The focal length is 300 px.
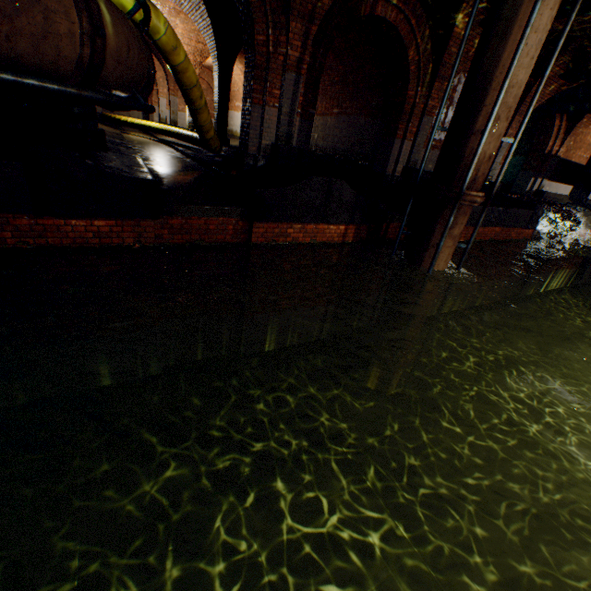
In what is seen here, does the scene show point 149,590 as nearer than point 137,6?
No

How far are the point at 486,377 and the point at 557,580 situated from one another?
5.68 metres

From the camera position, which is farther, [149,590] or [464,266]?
[464,266]

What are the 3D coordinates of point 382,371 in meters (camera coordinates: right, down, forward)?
(2.39, 2.09, 8.10)

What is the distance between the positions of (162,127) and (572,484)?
1837cm

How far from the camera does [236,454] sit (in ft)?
20.2

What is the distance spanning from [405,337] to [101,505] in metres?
7.05

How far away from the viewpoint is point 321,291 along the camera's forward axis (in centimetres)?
798

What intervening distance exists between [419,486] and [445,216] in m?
5.86

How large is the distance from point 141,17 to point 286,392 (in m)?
7.64

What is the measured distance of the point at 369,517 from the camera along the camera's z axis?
18.4 ft

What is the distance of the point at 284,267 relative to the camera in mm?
6992

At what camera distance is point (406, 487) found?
20.9 feet

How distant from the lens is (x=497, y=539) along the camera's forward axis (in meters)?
5.81

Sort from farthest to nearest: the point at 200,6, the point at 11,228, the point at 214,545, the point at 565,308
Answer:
the point at 565,308, the point at 200,6, the point at 214,545, the point at 11,228

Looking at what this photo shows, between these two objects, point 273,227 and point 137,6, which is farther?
point 273,227

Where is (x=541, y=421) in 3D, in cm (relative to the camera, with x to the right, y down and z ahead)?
(746, 382, 895)

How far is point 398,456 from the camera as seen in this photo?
7.05 meters

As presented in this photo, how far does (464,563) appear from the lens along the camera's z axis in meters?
5.29

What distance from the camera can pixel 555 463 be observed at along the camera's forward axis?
7.45m

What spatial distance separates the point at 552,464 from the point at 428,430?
118 inches

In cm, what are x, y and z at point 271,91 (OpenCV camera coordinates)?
(-56, -484, 703)

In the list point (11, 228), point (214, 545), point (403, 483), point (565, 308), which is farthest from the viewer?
point (565, 308)
